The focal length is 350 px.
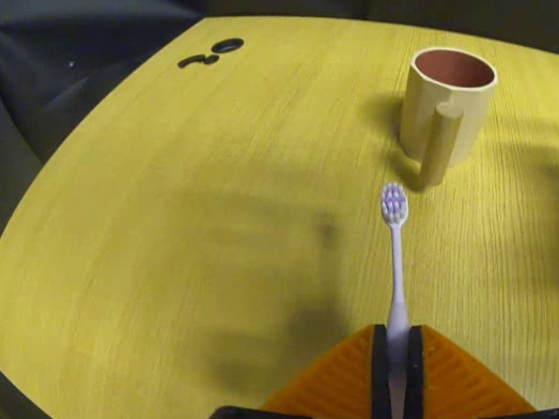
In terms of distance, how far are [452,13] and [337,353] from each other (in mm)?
555

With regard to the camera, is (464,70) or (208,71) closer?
(464,70)

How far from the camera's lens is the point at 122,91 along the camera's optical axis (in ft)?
1.486

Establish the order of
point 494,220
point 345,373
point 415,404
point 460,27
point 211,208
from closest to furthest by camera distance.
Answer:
point 415,404, point 345,373, point 494,220, point 211,208, point 460,27

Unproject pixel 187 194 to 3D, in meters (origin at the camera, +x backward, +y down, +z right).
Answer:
(-0.313, -0.014, -0.087)

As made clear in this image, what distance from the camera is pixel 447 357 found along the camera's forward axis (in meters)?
0.103

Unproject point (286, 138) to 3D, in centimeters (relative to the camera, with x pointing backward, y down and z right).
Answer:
(-33.8, -8.0, 0.5)

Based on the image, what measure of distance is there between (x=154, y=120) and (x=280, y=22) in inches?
12.31

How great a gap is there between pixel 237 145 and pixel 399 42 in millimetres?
318

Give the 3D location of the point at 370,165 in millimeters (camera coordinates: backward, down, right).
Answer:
(-301, -46, 82)

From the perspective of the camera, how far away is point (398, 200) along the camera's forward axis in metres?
0.147

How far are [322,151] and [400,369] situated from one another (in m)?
0.246

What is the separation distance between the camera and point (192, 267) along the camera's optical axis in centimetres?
26.7

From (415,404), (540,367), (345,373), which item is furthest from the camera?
(540,367)

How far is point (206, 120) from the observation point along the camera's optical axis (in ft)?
1.235

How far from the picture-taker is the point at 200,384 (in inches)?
8.30

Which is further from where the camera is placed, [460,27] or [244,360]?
[460,27]

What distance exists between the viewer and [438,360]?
10.2 centimetres

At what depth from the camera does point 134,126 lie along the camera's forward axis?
392 millimetres

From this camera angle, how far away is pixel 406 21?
1.494ft

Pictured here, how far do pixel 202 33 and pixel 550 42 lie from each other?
1.989 feet

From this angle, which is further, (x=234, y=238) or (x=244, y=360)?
(x=234, y=238)

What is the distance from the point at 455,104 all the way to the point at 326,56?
268mm
